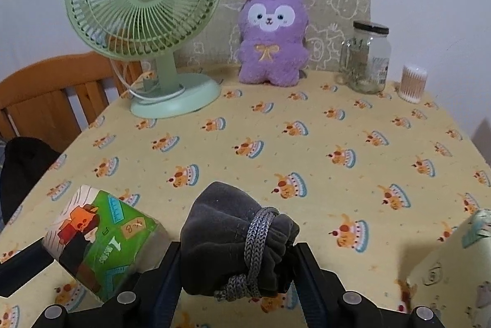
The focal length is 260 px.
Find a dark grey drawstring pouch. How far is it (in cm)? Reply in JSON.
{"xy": [232, 243], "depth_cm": 10.2}
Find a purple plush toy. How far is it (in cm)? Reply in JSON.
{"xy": [271, 35], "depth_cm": 40.7}
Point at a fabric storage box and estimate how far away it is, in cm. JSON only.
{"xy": [447, 267], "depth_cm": 10.9}
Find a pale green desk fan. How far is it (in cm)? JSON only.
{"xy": [145, 23], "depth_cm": 26.4}
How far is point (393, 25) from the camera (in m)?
0.41
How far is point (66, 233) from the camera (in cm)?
12.6
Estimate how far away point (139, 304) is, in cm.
7.2
